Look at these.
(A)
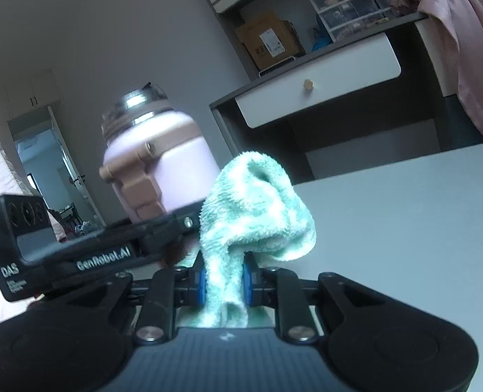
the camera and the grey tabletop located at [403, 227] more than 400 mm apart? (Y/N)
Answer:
N
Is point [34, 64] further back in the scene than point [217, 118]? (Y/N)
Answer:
Y
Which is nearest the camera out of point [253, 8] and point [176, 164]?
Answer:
Point [176, 164]
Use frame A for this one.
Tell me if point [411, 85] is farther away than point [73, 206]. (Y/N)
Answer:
N
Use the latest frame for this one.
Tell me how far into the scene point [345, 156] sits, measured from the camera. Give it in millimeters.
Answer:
Around 1292 mm
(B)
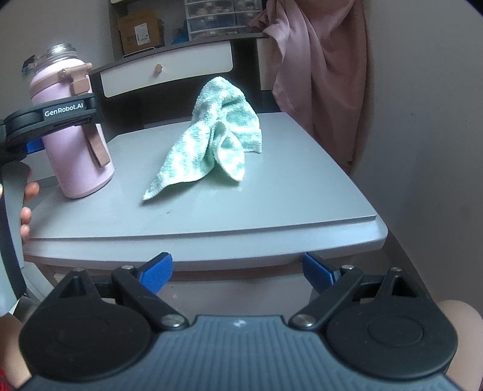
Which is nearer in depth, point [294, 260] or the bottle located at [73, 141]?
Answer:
Point [294, 260]
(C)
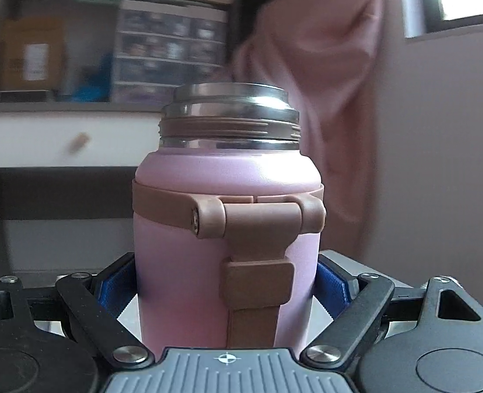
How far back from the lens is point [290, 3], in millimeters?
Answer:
Around 884 mm
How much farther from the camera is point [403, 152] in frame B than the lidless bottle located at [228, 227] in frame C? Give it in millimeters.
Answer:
472 mm
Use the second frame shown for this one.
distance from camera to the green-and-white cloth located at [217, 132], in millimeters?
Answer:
Around 215 mm
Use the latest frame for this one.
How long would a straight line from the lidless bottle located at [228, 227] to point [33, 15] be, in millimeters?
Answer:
Around 1358 mm
